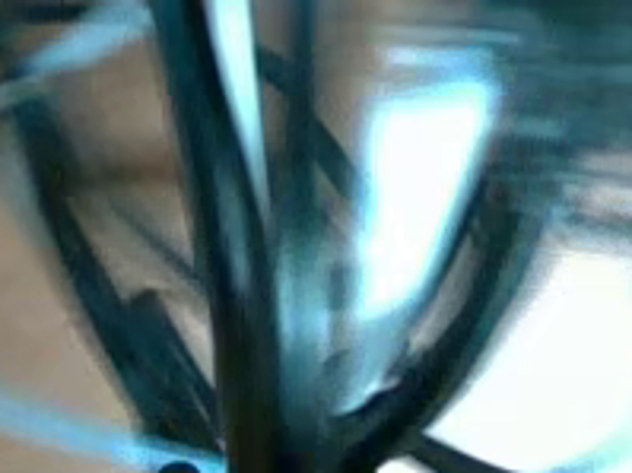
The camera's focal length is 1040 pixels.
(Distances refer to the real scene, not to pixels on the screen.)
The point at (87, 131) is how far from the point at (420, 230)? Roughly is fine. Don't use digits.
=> ten centimetres
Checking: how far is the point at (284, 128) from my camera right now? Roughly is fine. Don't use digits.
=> thirty centimetres
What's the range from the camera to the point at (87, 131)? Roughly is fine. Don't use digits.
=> twenty-nine centimetres
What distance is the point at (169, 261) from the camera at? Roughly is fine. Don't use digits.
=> twenty-nine centimetres
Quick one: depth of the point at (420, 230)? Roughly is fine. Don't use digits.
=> thirty centimetres
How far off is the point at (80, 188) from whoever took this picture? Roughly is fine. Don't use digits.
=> twenty-nine centimetres
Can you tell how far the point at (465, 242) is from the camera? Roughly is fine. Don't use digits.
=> thirty centimetres
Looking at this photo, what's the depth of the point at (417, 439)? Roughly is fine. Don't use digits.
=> thirty centimetres
